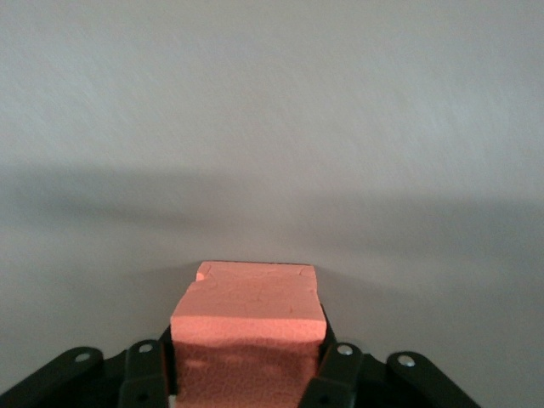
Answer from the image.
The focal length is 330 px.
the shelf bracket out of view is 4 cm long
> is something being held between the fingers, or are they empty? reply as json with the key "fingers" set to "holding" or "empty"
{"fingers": "holding"}
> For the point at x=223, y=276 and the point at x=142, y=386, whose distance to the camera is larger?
the point at x=223, y=276
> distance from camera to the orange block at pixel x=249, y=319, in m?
around 0.123 metres
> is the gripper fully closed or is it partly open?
it's partly open, with its fingers kept apart by the block between them.
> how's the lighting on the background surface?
soft and dim, with blurry shadows
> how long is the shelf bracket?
4 cm
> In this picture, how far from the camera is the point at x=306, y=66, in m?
around 0.160 metres
